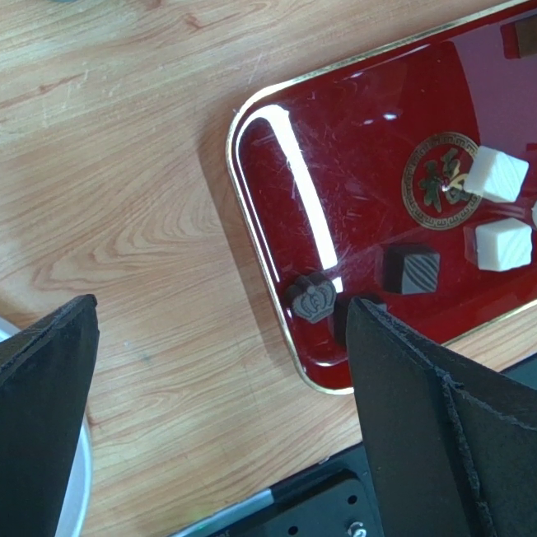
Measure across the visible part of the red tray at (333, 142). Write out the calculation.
True size: about 16.8 cm
Edge pixels: (408, 40), (506, 313)
Size in pixels = sqrt((506 - 408)^2 + (313 - 40)^2) = 290 px
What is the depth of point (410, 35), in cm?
27.7
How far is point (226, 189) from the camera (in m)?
0.274
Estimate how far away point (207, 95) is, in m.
0.262
